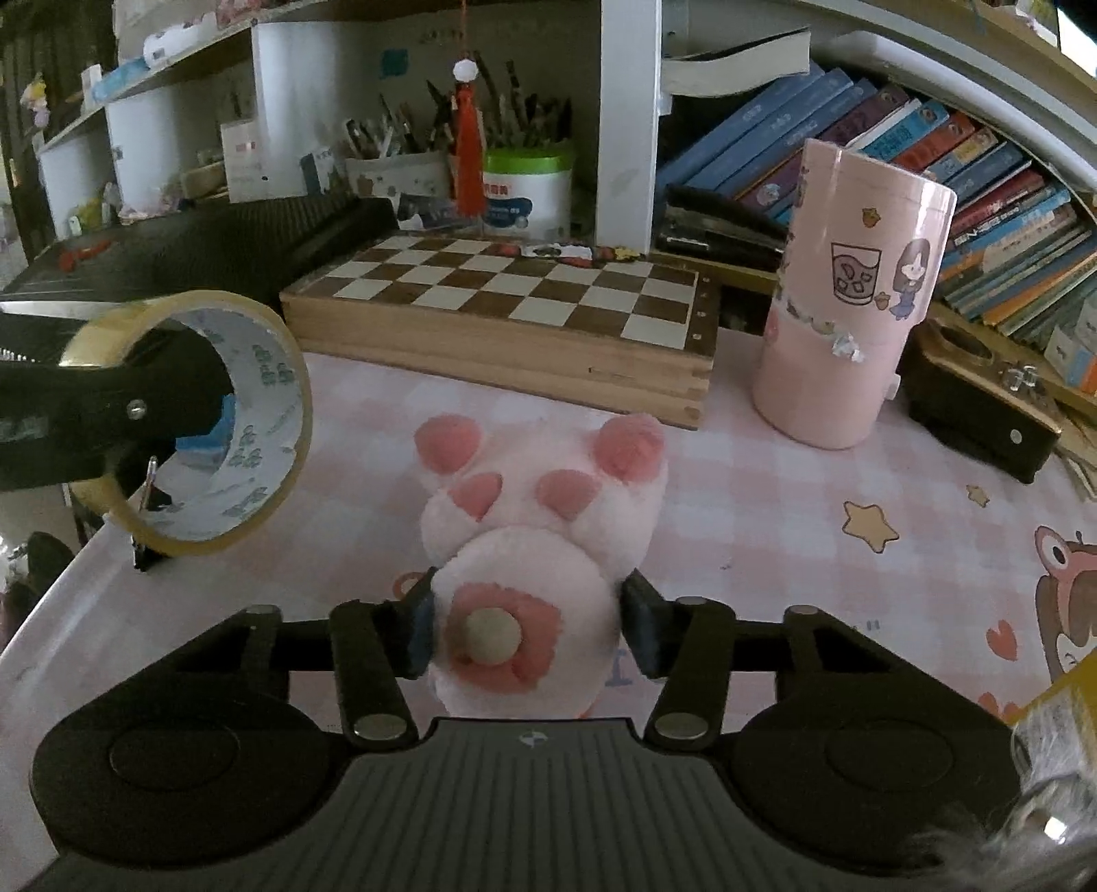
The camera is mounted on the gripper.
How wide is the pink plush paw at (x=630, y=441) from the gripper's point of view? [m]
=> I'd estimate 0.019 metres.
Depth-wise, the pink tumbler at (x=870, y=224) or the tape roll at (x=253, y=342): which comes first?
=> The tape roll is nearer the lens.
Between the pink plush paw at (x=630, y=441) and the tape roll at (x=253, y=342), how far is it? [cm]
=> Somewhere around 12.0 centimetres.
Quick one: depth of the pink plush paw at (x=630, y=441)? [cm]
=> It's roughly 13.2 centimetres from the lens.
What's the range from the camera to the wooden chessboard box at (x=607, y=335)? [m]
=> It's about 0.255 metres away.
